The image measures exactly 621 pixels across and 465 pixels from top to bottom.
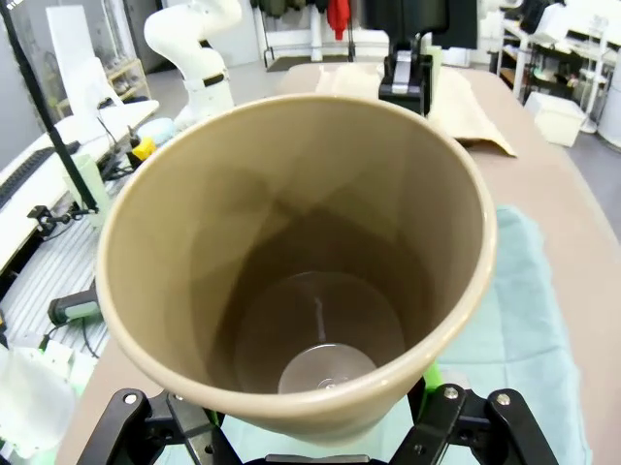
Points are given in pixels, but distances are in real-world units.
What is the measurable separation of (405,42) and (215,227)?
0.17 metres

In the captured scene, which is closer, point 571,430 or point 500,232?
point 571,430

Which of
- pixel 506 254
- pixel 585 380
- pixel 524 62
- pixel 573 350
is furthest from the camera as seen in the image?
pixel 524 62

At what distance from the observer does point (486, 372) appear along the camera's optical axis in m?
0.26

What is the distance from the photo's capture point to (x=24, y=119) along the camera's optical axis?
1982 mm

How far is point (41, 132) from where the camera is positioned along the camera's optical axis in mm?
2186

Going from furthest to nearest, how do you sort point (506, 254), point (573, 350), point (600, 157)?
point (600, 157) > point (506, 254) > point (573, 350)

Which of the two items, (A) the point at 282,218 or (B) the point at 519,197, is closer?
(A) the point at 282,218

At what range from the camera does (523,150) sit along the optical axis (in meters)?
0.52

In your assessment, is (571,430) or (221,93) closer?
(571,430)

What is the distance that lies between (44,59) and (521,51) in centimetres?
398.0

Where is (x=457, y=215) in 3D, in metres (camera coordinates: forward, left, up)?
(0.089, -0.038, 0.007)

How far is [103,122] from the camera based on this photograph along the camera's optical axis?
90.2cm

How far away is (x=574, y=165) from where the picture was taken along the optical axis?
1.93 metres

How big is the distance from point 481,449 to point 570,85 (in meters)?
3.01

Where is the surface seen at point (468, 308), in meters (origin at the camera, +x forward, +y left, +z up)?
(0.058, -0.027, -0.012)

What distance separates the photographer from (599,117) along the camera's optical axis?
2204 millimetres

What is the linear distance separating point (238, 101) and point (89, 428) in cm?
318.8

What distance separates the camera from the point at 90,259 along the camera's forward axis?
63.9 centimetres

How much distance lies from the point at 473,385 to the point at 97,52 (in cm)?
381.0

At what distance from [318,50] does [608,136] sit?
313.3 cm

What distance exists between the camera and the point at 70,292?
0.57 m

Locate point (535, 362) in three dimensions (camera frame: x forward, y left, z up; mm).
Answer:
(248, -189, -104)
